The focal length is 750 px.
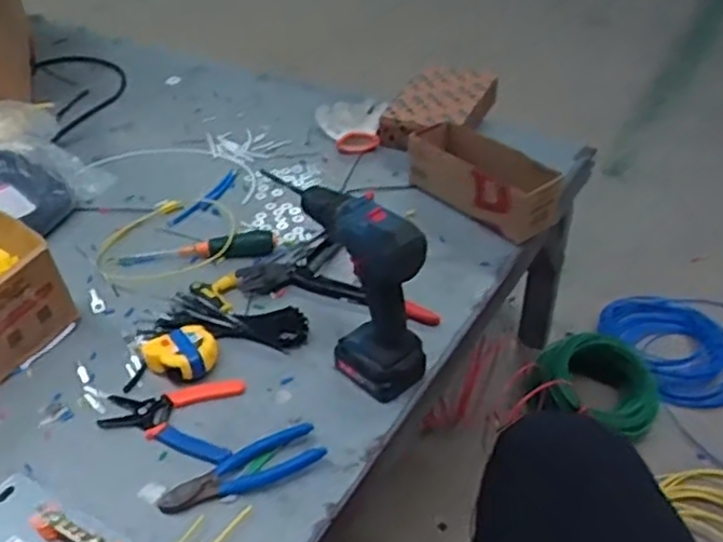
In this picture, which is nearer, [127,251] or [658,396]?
[127,251]

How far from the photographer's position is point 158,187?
125.6 cm

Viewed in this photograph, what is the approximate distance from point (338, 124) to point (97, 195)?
1.496 ft

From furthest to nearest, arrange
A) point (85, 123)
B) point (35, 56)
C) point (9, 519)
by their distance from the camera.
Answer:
point (35, 56), point (85, 123), point (9, 519)

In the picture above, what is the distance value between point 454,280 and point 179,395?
394 mm

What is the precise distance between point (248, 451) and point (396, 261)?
249 mm

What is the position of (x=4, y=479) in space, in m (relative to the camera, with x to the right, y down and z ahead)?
(-0.367, 0.215, 0.768)

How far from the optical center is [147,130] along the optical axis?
4.699ft

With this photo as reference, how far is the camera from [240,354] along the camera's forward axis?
0.90 metres

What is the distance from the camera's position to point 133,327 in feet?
3.10

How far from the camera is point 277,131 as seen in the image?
139.1 centimetres

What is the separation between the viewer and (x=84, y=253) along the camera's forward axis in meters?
1.09

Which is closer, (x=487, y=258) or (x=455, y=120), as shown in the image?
(x=487, y=258)

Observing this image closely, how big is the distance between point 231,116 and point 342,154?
0.851 ft

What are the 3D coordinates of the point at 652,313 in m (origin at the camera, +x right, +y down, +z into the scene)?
(0.719, 0.105, 1.843)

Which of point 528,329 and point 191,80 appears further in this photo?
point 528,329

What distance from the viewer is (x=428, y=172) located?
1.21 metres

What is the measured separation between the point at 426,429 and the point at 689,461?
538 mm

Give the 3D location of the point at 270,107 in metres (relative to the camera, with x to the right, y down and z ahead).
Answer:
(-0.179, -0.321, 1.465)

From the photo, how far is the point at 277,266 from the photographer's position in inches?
41.14

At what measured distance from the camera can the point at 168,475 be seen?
30.35 inches

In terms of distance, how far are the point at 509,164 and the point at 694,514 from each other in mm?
672

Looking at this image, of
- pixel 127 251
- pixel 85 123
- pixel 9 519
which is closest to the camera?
pixel 9 519
